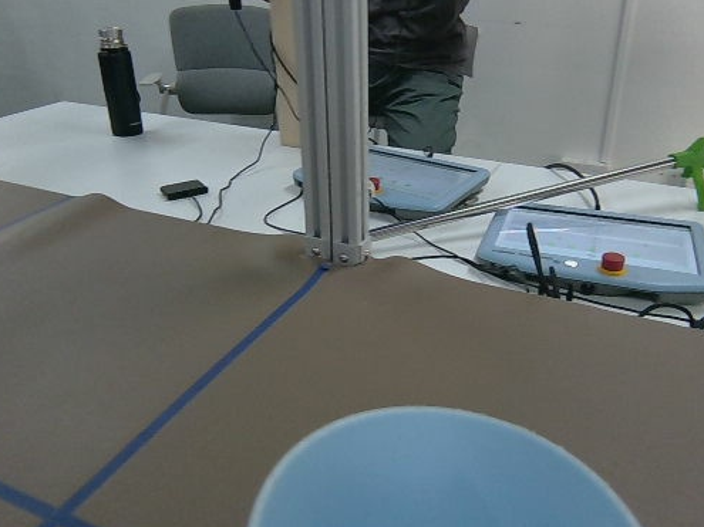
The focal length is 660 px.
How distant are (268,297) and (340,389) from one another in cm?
16.0

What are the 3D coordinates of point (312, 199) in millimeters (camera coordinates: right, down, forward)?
(-41, -66, 676)

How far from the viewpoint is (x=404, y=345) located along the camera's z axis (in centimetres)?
56.4

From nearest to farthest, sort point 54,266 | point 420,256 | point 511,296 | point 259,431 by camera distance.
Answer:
point 259,431 → point 511,296 → point 54,266 → point 420,256

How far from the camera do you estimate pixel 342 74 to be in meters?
0.617

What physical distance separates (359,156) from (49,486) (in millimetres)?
396

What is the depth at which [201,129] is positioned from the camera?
1.464m

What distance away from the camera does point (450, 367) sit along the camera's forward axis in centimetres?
53.7

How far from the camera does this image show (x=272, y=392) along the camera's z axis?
509 millimetres

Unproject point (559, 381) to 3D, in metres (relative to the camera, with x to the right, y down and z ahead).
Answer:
(0.166, 0.095, 0.521)

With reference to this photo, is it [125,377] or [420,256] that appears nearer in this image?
[125,377]

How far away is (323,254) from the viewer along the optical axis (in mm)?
700

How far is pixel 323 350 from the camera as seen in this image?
56.0cm

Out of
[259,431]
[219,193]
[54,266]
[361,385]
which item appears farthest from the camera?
[219,193]

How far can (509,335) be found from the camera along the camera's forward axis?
57.7cm

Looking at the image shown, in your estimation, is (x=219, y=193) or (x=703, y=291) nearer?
(x=703, y=291)

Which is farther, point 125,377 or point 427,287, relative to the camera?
point 427,287

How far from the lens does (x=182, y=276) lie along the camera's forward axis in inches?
26.67

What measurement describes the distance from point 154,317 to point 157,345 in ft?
0.162

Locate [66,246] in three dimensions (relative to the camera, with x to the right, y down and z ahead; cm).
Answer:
(-31.9, -1.9, 74.1)

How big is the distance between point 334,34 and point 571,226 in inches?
20.59

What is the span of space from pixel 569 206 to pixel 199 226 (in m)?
0.611

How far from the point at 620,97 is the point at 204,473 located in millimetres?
2116
